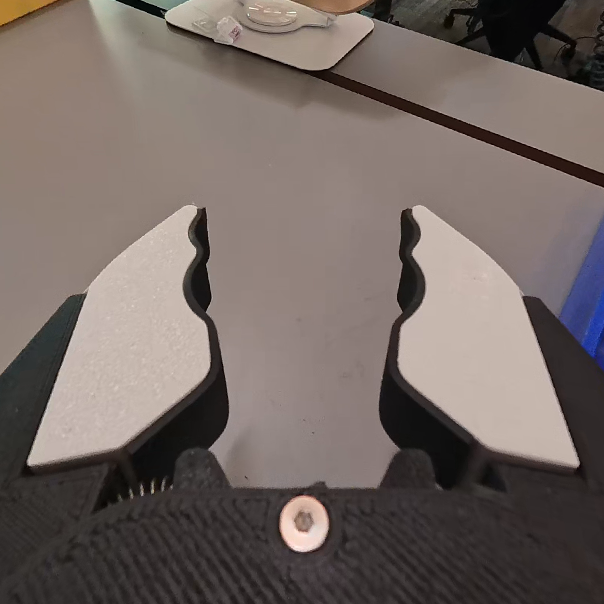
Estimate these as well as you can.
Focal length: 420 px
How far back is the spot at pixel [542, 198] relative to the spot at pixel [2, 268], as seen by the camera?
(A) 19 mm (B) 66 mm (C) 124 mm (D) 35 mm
B
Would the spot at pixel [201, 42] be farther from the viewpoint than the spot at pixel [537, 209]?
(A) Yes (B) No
A
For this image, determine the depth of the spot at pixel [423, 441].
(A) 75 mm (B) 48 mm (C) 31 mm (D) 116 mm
A
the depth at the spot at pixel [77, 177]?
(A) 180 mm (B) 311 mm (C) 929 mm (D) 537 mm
B
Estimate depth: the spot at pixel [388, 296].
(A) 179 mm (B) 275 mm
B
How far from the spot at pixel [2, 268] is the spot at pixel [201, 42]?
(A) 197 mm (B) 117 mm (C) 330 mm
C
